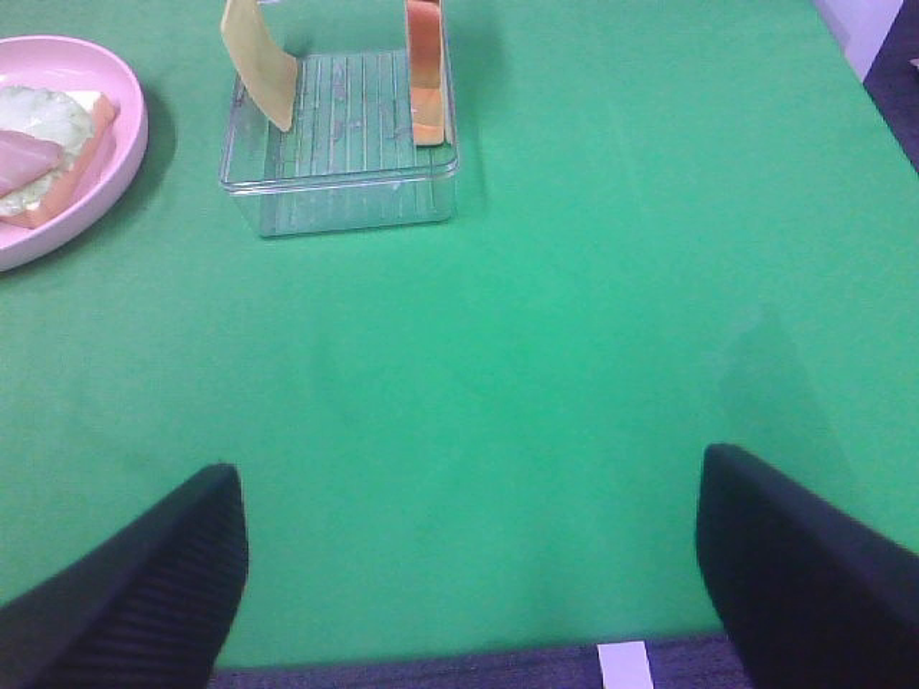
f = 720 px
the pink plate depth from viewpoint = 51.3 cm
